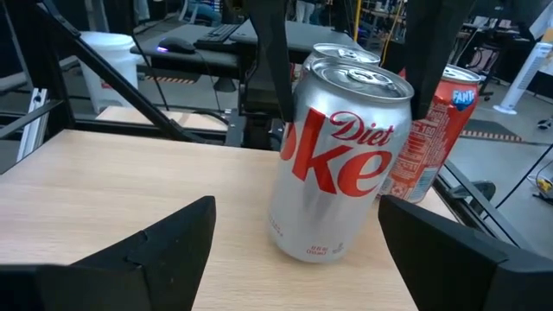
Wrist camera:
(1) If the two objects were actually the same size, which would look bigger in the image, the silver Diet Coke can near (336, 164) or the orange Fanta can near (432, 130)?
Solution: the silver Diet Coke can
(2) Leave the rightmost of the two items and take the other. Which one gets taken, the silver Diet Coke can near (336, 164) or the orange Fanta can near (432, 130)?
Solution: the silver Diet Coke can
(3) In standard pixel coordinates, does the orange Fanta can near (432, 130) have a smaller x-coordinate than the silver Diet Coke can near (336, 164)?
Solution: no
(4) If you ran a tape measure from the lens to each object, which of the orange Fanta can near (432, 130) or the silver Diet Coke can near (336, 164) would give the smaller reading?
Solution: the silver Diet Coke can
